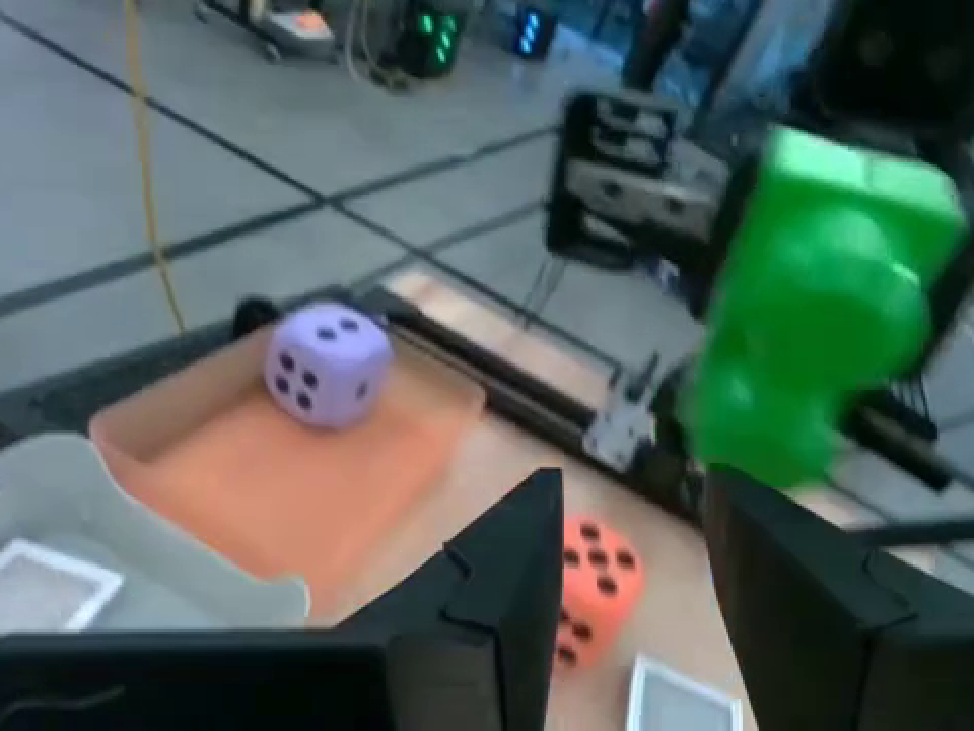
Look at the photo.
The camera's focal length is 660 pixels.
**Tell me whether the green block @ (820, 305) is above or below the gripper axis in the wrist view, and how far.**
In the eye-in-hand camera, the up/down gap between the gripper's aim and the green block @ (820, 305) is 1.2 inches up.

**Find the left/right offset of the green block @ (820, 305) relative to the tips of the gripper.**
The lateral move that lines the hand up with the green block @ (820, 305) is 1.1 inches to the right.

